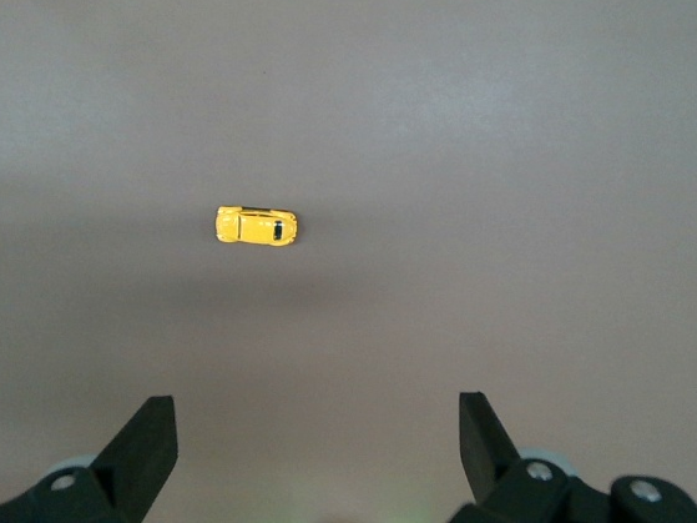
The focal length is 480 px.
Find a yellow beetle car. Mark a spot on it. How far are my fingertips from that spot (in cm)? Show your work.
Where the fingertips would meet: at (319, 401), depth ≈ 16.4 cm
Yellow beetle car: at (238, 224), depth ≈ 61.3 cm
Forward = object depth − fingertip depth = 61.3 − 16.4 = 44.9 cm
Right of the fingertips ≈ -13.1 cm
Down from the fingertips ≈ -6.1 cm
Straight-line distance = √(forward² + right² + down²) = √(44.9² + (-13.1)² + (-6.1)²) = 47.2 cm
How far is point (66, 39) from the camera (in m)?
0.622
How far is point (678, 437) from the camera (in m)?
0.661
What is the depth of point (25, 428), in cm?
72.0
